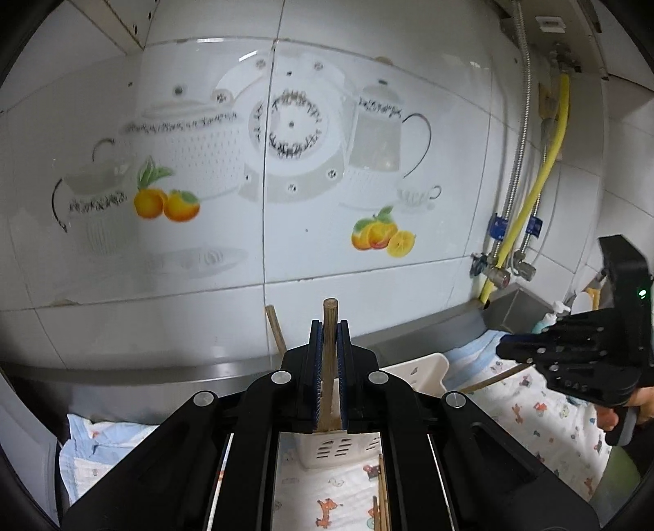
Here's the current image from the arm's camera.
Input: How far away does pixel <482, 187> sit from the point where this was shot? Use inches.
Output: approximately 13.6 inches
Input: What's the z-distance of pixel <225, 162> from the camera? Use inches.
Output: approximately 7.7 inches
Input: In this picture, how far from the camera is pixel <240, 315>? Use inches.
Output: approximately 10.6 inches
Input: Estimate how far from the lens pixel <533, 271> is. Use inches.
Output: approximately 15.8 inches
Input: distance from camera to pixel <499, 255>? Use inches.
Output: approximately 17.2 inches
